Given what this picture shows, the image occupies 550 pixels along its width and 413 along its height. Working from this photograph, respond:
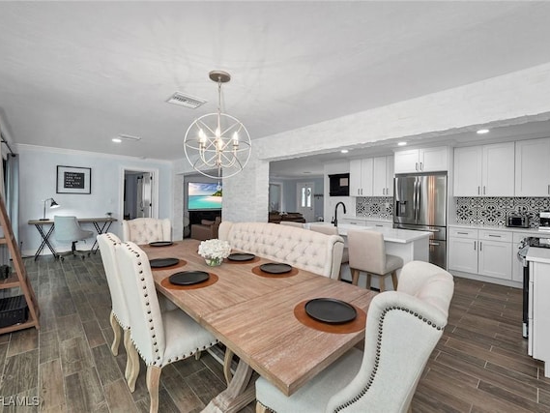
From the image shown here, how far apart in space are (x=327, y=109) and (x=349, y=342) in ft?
8.03

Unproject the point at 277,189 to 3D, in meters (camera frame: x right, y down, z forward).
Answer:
(0.17, -0.86, 12.69)

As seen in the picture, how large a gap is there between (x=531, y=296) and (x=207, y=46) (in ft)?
9.97

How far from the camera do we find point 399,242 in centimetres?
300

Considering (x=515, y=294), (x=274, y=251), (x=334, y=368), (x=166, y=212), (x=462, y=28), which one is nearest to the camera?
(x=334, y=368)

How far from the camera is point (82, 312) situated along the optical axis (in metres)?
2.92

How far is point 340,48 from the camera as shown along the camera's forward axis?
5.58 feet

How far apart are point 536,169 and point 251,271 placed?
4496 mm

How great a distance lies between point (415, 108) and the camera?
97.4 inches

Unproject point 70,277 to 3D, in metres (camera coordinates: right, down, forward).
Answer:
(-3.22, 1.11, 4.16)

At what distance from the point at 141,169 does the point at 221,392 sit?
20.6 feet

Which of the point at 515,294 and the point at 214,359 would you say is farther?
the point at 515,294

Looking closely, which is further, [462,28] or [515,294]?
[515,294]

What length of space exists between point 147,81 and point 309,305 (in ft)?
7.38

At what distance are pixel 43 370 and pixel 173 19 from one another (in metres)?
2.59

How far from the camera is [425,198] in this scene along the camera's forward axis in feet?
14.7

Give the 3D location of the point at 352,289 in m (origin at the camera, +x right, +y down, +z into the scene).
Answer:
(0.52, 0.55, 1.69)

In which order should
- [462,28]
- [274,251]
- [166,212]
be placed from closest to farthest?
[462,28] < [274,251] < [166,212]

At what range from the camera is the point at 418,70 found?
1945 millimetres

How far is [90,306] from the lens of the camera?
3.09 meters

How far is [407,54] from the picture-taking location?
175 cm

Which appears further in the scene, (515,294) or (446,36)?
(515,294)

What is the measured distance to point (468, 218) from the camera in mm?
4483
